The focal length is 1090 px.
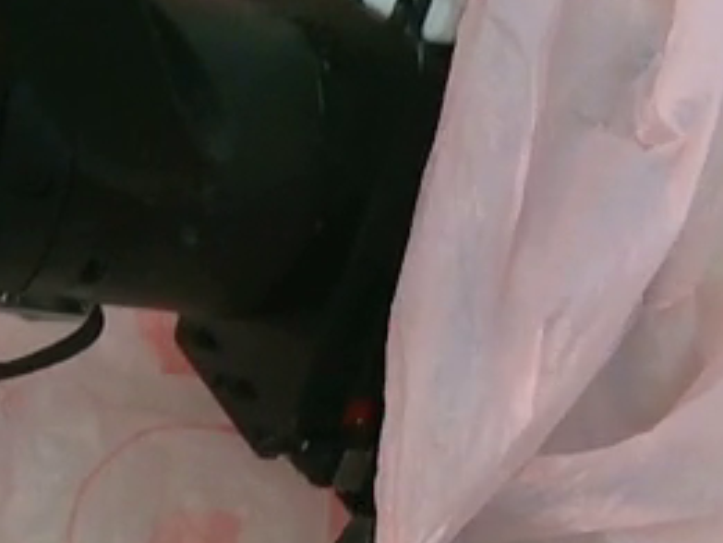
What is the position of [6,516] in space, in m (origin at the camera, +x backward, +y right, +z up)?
(-0.272, -0.088, -0.061)

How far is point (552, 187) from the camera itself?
0.167 meters

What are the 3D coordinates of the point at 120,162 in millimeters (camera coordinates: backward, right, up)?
(-159, -34, 15)

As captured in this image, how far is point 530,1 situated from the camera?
16.4cm

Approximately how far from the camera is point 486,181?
0.160 metres

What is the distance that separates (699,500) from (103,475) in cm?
14.6

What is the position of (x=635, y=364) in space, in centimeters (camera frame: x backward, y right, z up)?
(-21.1, 5.4, -1.8)

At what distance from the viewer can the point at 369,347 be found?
0.193 meters

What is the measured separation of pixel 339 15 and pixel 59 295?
0.065 m

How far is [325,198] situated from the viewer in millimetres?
184

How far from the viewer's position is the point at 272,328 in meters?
0.199

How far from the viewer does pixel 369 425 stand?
19.9cm

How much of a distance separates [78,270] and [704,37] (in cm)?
10.4

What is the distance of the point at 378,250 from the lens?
0.605 ft

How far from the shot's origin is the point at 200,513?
0.267m

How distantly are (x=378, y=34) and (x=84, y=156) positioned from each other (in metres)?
0.053

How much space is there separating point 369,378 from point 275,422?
0.019 meters

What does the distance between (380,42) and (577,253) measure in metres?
0.047
